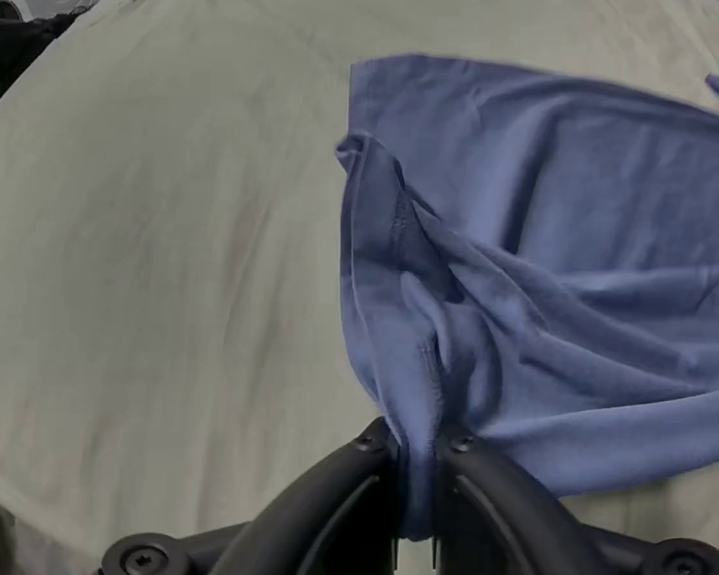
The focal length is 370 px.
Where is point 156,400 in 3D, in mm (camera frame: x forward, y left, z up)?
(179, 113, -62)

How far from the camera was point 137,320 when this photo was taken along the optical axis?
199mm

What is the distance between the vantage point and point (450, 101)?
241 mm

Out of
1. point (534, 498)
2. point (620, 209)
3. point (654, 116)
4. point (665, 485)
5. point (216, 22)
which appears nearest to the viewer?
point (534, 498)

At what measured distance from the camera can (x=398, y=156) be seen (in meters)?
0.227

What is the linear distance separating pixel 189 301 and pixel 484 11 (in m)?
0.419

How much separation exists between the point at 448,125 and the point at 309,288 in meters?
0.147

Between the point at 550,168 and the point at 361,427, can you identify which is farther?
the point at 550,168

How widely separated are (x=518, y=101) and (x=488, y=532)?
27.8 cm

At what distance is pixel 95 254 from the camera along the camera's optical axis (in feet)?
0.732

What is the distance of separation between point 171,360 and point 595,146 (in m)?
0.311

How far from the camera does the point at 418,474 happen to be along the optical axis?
0.093 metres

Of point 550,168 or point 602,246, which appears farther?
point 550,168

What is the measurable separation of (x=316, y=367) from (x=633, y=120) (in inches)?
12.10

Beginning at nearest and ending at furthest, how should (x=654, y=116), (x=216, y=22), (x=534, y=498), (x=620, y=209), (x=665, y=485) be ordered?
(x=534, y=498) < (x=665, y=485) < (x=620, y=209) < (x=654, y=116) < (x=216, y=22)

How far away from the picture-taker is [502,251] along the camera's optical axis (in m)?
0.183

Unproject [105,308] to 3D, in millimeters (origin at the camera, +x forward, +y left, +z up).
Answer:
(204, 166, -16)

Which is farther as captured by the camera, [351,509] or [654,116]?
[654,116]

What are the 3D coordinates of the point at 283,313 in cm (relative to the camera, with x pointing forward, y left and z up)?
(19.3, 4.1, -1.4)

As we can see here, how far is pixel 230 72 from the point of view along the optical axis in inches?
11.61

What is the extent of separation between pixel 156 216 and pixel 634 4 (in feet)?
2.415

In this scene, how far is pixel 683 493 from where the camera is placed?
127mm

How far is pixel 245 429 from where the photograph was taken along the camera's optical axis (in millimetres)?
170
